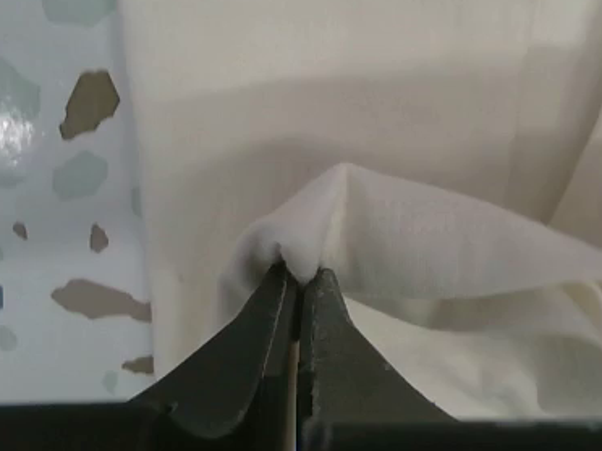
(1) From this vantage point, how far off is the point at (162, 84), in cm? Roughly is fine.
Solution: approx. 16 cm
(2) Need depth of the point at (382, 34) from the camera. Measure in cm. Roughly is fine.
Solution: approx. 17 cm
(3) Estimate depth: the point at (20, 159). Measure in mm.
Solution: approx. 166 mm
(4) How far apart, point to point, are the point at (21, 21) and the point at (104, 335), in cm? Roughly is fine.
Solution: approx. 9 cm
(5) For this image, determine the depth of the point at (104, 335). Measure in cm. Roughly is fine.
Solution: approx. 20 cm
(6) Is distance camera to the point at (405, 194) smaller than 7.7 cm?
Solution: nope
